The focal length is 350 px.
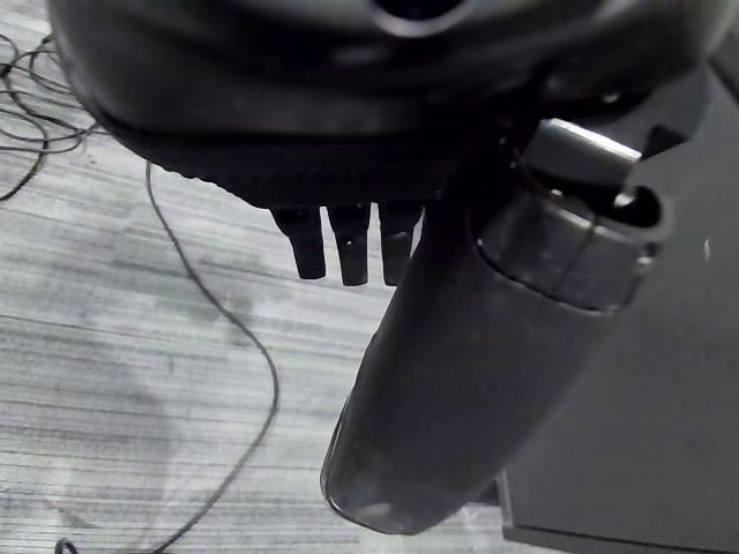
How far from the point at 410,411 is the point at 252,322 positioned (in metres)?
0.666

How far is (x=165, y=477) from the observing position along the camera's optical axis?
52.7cm

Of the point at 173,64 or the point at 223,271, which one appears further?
the point at 223,271

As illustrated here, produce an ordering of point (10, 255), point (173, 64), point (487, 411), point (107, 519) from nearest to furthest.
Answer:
point (173, 64), point (487, 411), point (107, 519), point (10, 255)

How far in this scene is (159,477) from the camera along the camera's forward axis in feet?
1.720

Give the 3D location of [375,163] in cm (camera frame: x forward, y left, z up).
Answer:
(6.4, 0.2, 2.3)

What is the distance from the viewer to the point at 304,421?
64.4 cm

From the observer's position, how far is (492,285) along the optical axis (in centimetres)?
5.6

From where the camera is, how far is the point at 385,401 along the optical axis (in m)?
0.075

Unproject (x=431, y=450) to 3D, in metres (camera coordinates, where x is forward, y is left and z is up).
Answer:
(0.078, -0.010, -0.036)

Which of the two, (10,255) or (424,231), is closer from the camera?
(424,231)

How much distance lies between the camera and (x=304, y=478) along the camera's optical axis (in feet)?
1.986

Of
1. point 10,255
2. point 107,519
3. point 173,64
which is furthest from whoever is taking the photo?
point 10,255

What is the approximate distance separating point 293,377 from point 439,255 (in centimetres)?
66.0

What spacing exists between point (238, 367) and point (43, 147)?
56.8 centimetres

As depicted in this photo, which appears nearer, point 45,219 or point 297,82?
point 297,82

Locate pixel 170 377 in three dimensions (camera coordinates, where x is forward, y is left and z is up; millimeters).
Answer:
(585, 363, -146)

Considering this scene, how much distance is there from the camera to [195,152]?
0.199 feet

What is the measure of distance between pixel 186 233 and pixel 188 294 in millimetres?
135

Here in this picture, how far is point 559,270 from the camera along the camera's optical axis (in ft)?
0.169

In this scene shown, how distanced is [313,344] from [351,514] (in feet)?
2.074

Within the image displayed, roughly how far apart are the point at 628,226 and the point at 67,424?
706 millimetres

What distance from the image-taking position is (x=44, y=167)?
0.644 meters
